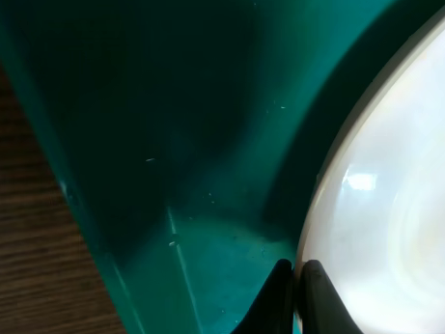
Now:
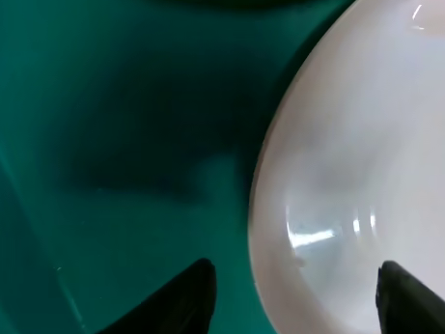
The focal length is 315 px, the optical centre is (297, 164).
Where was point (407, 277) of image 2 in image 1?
on the gripper
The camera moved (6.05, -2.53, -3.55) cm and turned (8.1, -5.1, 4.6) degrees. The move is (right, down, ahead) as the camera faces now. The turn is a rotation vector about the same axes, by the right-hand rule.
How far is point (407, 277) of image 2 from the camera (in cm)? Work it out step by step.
Same point in image 1: it moves with the camera, so can't triangulate
Depth by eye ≈ 8.0 cm
